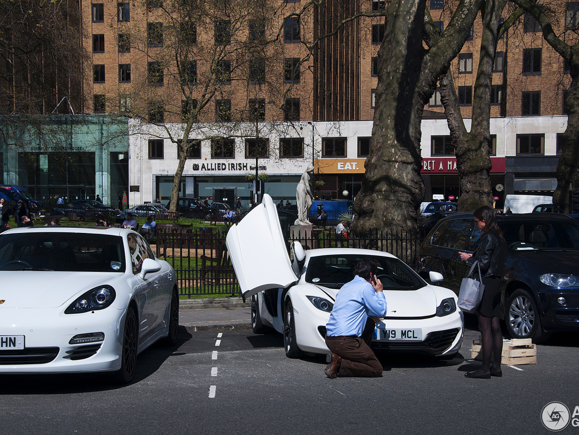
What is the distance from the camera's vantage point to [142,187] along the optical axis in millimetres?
52650

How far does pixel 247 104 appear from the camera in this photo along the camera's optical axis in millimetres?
29515

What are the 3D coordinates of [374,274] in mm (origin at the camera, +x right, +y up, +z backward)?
(893, -597, -6157)

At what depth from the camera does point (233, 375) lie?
6101 millimetres

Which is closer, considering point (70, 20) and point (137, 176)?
point (70, 20)

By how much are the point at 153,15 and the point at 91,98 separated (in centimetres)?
1896

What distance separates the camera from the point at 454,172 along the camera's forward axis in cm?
4948

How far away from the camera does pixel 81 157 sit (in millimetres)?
51898

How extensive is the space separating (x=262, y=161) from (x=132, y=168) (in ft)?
38.3

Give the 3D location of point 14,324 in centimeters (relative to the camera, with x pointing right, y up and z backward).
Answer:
(-231, -89, -493)

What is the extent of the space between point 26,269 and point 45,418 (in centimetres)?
205

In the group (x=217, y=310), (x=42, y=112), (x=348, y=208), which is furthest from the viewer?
(x=348, y=208)

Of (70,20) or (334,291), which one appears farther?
(70,20)

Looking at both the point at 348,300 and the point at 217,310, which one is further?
the point at 217,310

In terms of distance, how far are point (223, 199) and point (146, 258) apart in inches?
1799

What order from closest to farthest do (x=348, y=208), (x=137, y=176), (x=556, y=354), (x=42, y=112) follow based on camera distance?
(x=556, y=354) < (x=42, y=112) < (x=348, y=208) < (x=137, y=176)

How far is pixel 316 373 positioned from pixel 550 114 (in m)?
47.5

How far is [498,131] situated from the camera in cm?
4841

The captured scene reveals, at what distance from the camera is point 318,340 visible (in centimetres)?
642

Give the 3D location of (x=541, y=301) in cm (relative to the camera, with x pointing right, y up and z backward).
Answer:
(318, -105, -740)

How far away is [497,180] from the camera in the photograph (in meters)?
49.1

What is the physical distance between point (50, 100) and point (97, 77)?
3457cm

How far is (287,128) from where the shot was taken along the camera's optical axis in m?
21.8
